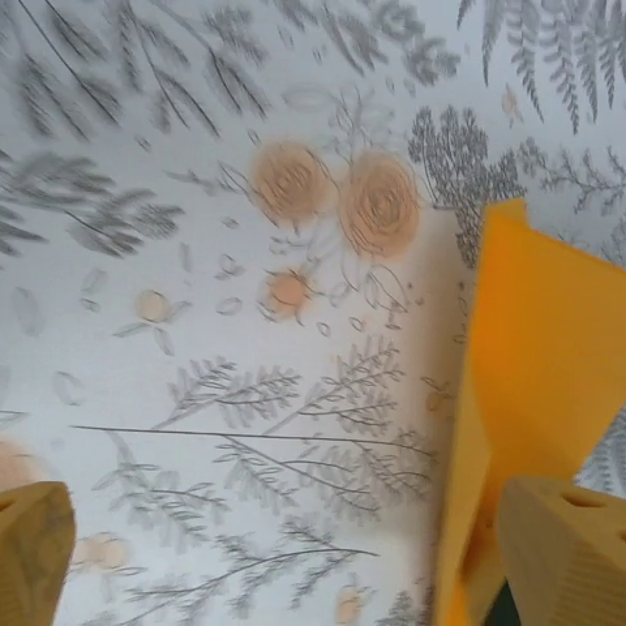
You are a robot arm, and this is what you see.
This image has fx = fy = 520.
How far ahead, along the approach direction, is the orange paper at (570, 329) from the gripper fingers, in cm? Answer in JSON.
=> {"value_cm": 9.2}
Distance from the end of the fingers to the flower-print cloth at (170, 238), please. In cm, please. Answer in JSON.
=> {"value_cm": 9.4}
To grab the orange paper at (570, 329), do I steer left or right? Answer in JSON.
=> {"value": "right"}
